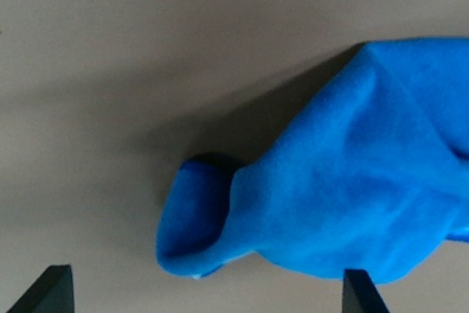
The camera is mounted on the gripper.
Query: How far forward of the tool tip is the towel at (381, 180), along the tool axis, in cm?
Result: 5.4 centimeters.
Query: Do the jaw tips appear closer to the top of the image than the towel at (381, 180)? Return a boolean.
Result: False.
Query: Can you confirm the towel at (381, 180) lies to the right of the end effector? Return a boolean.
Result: True
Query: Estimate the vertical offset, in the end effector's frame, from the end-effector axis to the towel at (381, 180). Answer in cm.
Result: 2.0 centimeters up.
